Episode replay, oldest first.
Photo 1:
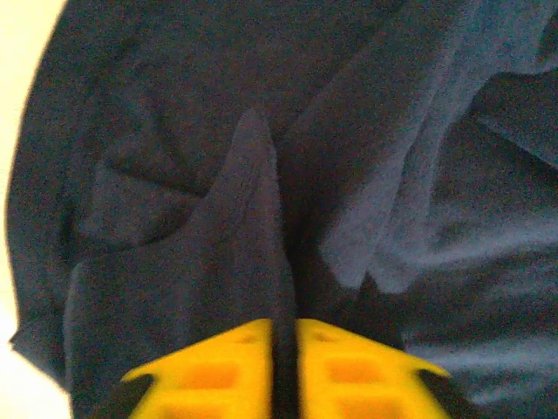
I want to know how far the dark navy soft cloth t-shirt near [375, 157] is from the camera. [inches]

5.0

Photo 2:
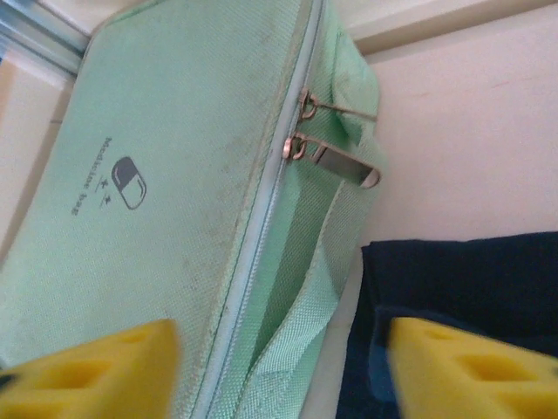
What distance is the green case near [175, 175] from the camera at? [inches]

6.4

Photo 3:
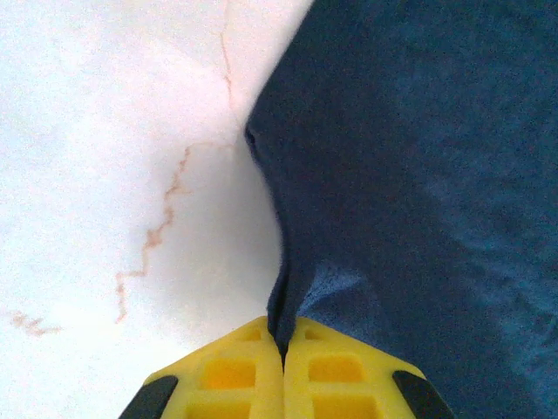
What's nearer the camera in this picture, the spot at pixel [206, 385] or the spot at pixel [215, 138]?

spot at pixel [206, 385]

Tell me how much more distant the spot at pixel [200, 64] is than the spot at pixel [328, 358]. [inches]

2.7

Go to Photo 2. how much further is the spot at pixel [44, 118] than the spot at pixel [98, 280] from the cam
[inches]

4.4

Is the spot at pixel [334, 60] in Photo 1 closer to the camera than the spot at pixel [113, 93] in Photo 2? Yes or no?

yes

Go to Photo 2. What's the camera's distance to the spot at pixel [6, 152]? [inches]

10.4

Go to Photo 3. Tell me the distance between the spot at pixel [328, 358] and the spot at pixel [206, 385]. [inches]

1.0

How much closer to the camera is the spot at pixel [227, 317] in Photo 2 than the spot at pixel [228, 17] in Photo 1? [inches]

1.3

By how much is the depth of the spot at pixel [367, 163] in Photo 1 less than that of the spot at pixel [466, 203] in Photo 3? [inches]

1.7

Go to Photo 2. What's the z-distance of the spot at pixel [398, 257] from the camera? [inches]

6.0

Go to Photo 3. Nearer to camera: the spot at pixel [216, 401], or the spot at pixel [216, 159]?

spot at pixel [216, 401]

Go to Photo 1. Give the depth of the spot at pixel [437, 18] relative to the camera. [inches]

5.0

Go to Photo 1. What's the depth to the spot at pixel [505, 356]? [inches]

5.7

